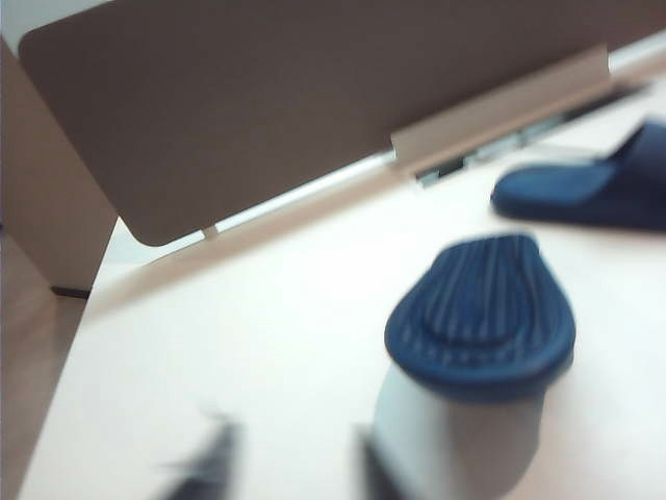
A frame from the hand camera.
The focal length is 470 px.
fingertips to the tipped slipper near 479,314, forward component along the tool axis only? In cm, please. about 16.6 cm
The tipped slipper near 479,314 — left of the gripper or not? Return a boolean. false
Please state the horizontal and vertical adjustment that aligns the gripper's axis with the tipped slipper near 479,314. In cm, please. right 9.0 cm, then down 9.1 cm
